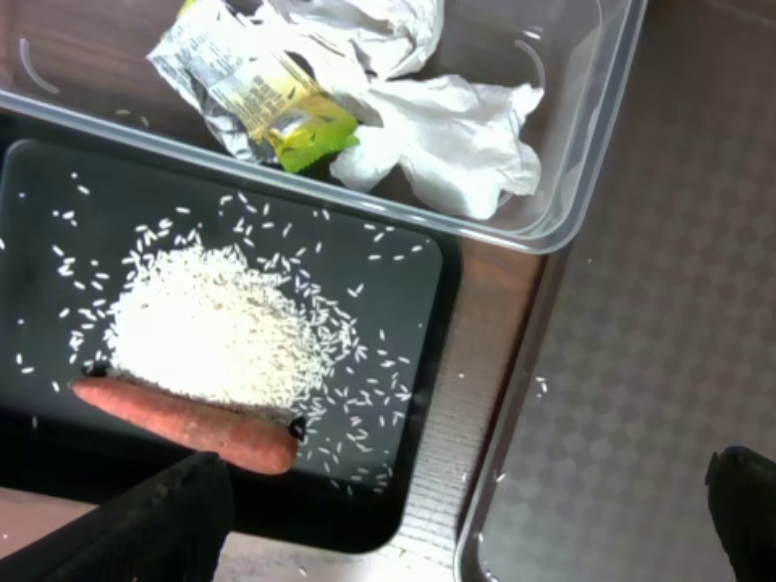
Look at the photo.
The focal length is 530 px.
Compared with the fingertips, the black tray seen at (33,443) sits off to the side by 0.25 metres to the left.
The estimated depth of the black tray seen at (33,443) from the camera is 0.30 metres.
